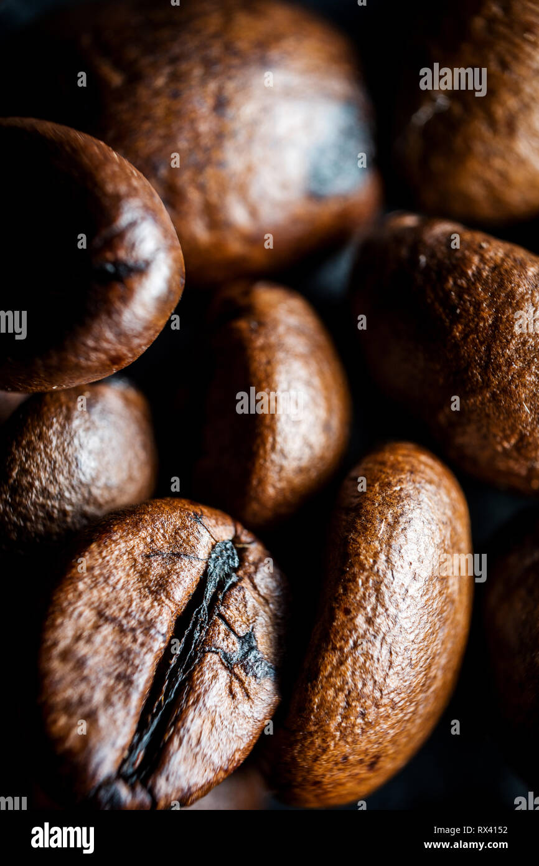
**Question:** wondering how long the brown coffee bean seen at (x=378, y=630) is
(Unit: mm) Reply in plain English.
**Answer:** I'd say 11 millimetres.

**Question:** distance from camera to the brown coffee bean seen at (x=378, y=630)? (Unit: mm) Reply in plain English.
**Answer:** 24 millimetres from the camera.

